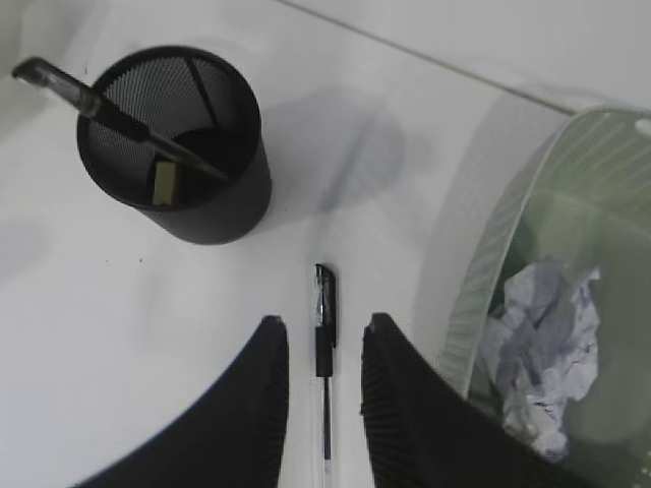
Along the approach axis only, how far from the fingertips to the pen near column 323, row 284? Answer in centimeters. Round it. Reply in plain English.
To be level with the pen near column 323, row 284, the gripper must still advance 17cm.
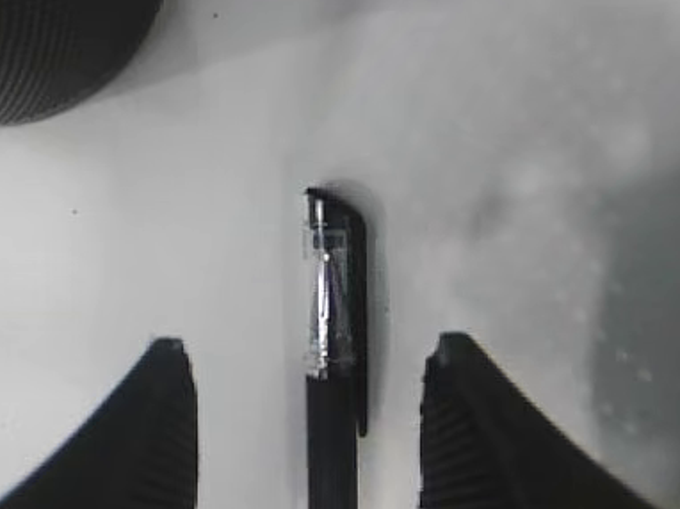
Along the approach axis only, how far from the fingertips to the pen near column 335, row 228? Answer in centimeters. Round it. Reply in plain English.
To be level with the pen near column 335, row 228, the gripper must still advance 6cm.
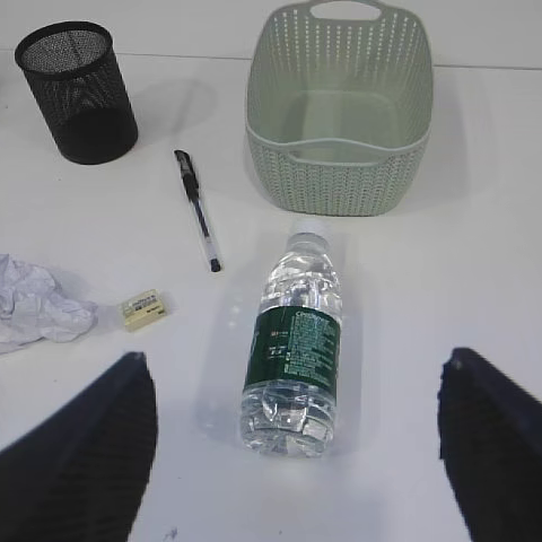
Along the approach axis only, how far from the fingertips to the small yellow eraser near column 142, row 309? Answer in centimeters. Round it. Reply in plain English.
To be level with the small yellow eraser near column 142, row 309, the gripper must still advance 27cm.
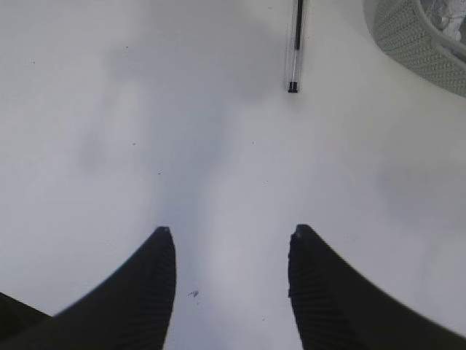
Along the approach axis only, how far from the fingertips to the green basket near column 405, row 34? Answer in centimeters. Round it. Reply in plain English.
To be level with the green basket near column 405, row 34, the gripper must still advance 17cm.
